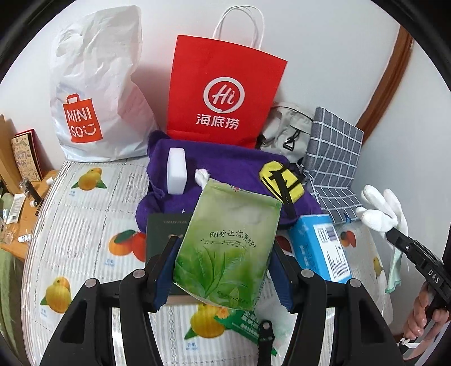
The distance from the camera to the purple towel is 41.5 centimeters.
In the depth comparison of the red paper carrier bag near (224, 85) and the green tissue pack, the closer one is the green tissue pack.
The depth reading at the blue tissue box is 26.4 centimeters.
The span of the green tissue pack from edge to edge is 5.3 centimeters.
